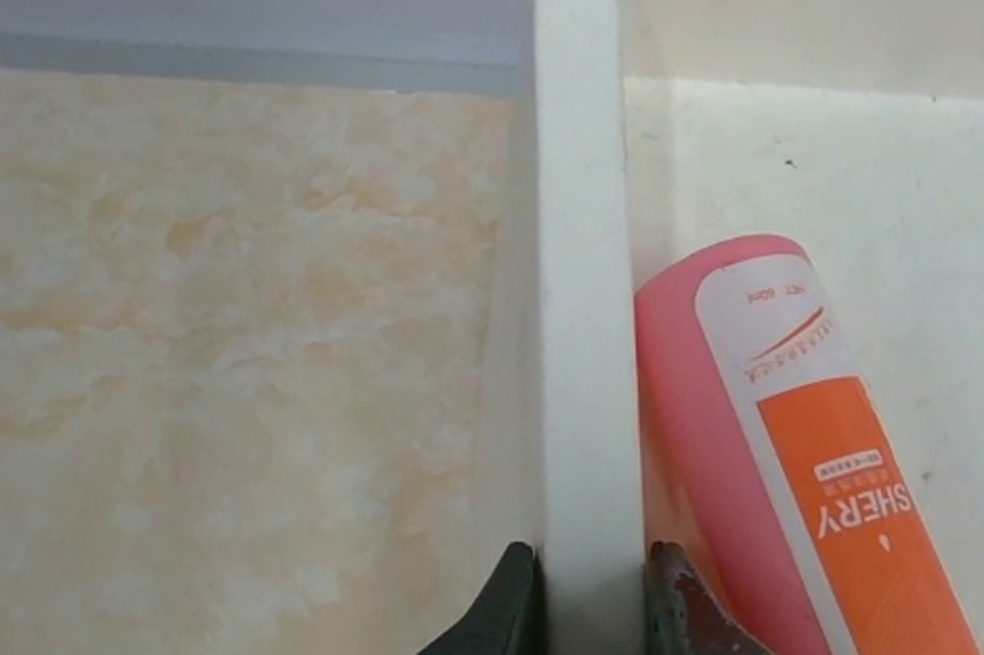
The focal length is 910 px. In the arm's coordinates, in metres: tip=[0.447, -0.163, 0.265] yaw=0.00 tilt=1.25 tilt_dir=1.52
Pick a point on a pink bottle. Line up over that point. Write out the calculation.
Pink bottle: at (829, 572)
Spot straight below the gripper: (600, 565)
Gap right in the image ≈ 0.027 m
Gap up in the image ≈ -0.007 m
Image right, in the arm's axes = (cos(yaw), sin(yaw)) = (cos(0.00), sin(0.00)) = (1.000, 0.000)
Image up, in the arm's axes = (-sin(yaw), cos(yaw)) = (0.000, 1.000)
Move = gap right × image right + gap up × image up = 0.027 × (1.000, 0.000) + (-0.007) × (0.000, 1.000) = (0.027, -0.007) m
Goal = tip + move = (0.447, -0.163) + (0.027, -0.007) = (0.474, -0.170) m
Length of the move = √(0.027² + (-0.007)²) = 0.028 m
Lined up to begin with (within 0.02 m)? 0.028 ≥ 0.02, so no
